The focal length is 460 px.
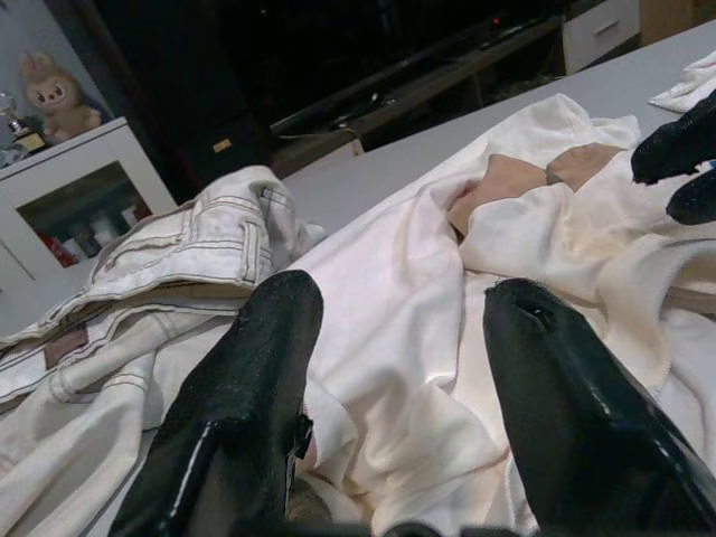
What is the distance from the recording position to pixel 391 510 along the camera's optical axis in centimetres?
17.8

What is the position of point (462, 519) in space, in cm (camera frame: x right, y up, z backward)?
(3.9, -9.5, -16.9)

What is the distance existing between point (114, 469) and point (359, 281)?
0.638ft

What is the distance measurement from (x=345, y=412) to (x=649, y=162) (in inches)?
6.90

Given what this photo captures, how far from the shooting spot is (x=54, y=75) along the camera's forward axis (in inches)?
49.78

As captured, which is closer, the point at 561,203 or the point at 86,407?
the point at 561,203

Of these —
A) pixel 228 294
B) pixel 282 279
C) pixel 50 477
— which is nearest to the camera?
pixel 282 279

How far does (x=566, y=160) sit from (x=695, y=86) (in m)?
0.263

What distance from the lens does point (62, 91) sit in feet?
4.156

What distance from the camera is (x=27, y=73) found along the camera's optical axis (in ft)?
4.063

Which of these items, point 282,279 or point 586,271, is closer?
point 282,279

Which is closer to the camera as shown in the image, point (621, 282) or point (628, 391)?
point (628, 391)

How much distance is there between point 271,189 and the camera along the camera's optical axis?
0.385 metres

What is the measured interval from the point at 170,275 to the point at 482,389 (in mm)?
224

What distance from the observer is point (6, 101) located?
1.217m

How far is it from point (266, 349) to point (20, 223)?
1.246 m

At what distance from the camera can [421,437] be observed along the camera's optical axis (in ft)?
0.601

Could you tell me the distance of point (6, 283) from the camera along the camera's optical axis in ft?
3.445

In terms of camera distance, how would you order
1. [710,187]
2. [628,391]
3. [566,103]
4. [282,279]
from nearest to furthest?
1. [628,391]
2. [282,279]
3. [710,187]
4. [566,103]

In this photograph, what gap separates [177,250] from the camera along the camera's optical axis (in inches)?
13.21

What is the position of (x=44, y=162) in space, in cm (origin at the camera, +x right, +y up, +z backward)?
(-73.4, 24.7, -103.7)

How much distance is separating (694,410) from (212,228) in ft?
1.006

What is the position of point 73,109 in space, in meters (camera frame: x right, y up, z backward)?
(-0.830, 0.463, -1.290)
